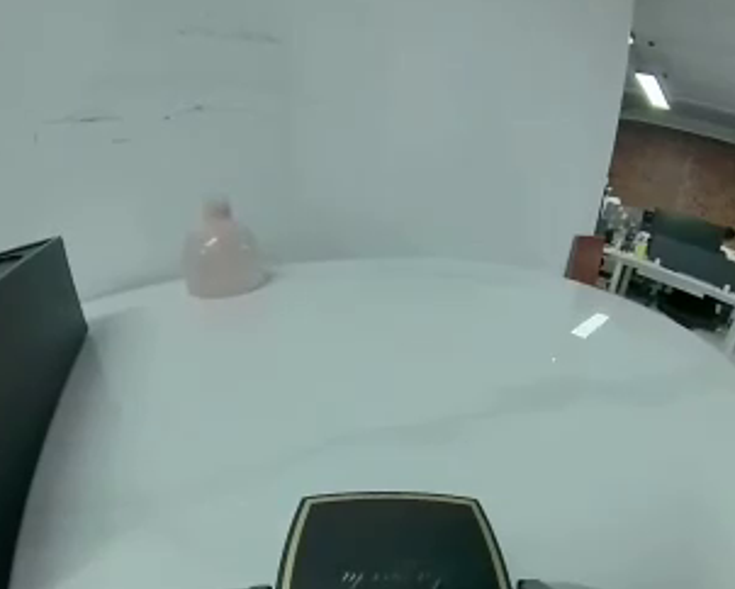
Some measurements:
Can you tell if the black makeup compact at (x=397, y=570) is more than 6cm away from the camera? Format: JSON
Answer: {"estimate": true}
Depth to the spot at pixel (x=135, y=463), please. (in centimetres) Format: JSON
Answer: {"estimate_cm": 14.3}
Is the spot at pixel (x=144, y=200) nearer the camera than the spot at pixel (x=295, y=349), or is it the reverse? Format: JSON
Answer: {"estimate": "spot at pixel (x=295, y=349)"}
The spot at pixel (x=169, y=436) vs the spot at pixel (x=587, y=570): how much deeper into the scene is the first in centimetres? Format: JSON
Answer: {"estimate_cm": 6.8}
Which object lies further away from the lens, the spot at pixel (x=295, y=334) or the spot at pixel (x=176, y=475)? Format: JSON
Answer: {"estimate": "spot at pixel (x=295, y=334)"}
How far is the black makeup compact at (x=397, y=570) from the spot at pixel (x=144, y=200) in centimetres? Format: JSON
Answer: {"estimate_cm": 42.6}
